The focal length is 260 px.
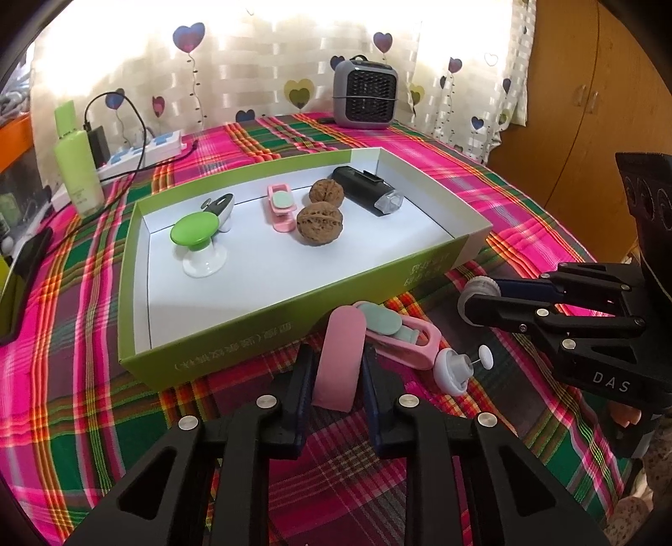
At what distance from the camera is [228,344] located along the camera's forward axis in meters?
0.103

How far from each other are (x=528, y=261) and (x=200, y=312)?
0.273 metres

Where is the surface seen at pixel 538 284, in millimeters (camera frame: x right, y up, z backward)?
(125, 1, -124)

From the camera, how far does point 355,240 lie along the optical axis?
0.188m

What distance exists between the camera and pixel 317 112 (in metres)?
0.471

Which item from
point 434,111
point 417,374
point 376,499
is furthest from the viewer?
point 434,111

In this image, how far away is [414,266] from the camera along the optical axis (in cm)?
14.0

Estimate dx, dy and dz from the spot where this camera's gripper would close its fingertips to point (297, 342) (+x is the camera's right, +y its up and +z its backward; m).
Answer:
(-0.020, 0.005, -0.002)

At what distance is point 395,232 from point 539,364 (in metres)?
0.149

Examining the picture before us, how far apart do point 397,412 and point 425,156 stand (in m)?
0.372

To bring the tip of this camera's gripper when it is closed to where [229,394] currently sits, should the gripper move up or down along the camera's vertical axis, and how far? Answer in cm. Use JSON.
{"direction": "down", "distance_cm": 1.8}

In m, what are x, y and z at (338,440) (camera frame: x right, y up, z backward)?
(0.001, -0.070, -0.102)

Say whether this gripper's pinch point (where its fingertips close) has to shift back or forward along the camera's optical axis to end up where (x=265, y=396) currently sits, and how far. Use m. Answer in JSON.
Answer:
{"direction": "back", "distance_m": 0.052}

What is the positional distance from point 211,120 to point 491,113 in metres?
0.868

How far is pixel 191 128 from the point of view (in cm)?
38.8

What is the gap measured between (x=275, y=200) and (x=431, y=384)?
15.6cm

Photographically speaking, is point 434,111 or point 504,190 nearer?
point 504,190

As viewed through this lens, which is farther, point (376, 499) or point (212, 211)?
point (212, 211)

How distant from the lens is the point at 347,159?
0.230 metres

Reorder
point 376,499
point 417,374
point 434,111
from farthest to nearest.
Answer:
point 434,111
point 417,374
point 376,499

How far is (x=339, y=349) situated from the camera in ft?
0.358

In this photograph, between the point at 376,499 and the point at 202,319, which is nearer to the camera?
the point at 376,499

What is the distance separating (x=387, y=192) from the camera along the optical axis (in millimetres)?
201

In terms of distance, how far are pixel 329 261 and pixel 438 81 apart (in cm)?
71.8

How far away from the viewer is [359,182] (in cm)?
21.0

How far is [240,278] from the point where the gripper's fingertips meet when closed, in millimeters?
76

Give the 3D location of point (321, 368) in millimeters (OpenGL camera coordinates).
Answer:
(-6, -34, -104)
